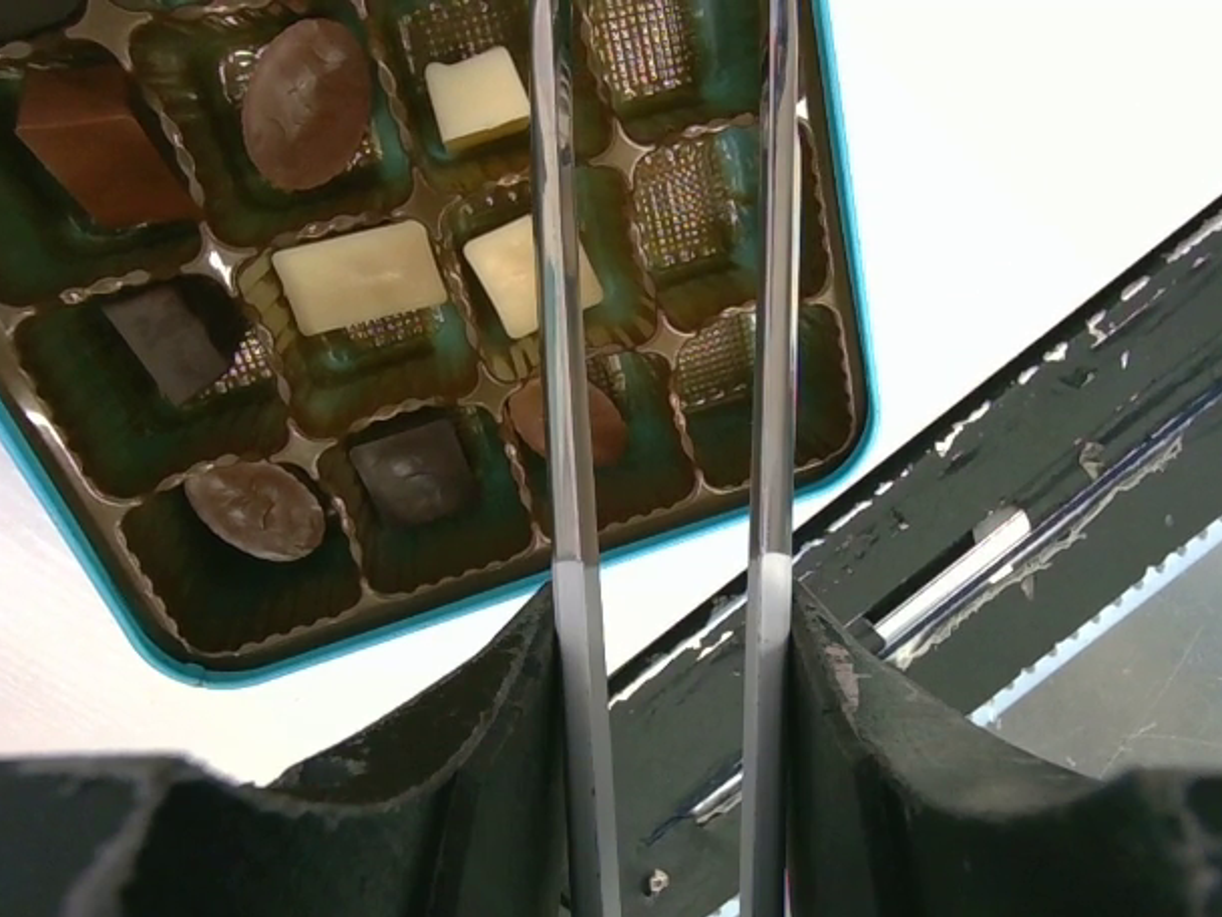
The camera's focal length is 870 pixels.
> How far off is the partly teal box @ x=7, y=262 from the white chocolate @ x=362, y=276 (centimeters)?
About 6.8cm apart.
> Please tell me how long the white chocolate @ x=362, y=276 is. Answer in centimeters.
3.5cm or so.
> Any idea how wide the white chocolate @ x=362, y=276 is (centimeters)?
My estimate is 2.1cm.
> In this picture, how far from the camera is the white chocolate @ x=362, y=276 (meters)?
About 0.207m from the camera.
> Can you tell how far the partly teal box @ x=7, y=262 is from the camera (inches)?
Estimated at 6.6in.
